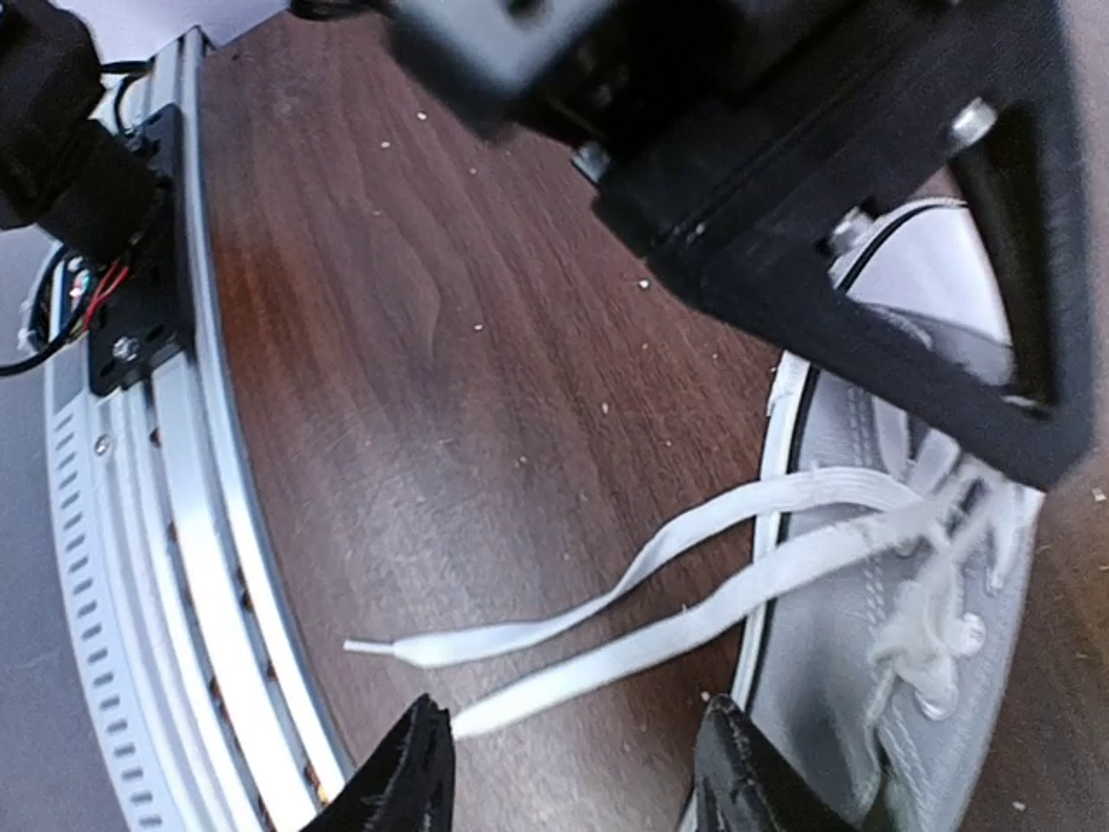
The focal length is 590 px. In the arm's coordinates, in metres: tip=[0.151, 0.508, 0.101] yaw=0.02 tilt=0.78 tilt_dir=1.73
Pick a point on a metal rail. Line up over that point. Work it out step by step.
Metal rail: pixel (155, 571)
Spot straight below the gripper: (609, 682)
Offset right in the picture ≈ -0.186 m
Offset up in the picture ≈ 0.030 m
Picture right, in the arm's axes = (cos(yaw), sin(yaw)) = (cos(0.02), sin(0.02)) = (1.000, 0.020)
Picture up, in the arm's axes = (-sin(yaw), cos(yaw)) = (-0.020, 1.000)
Move = offset right * picture right + offset up * picture up = -0.186 * (1.000, 0.020) + 0.030 * (-0.020, 1.000) = (-0.187, 0.026) m
Goal = tip + move = (0.151, 0.508) + (-0.187, 0.026) = (-0.036, 0.534) m
Length of the move = sqrt((-0.187)^2 + 0.026^2) = 0.189 m
Already lined up (within 0.02 m)? 0.189 >= 0.02, so no
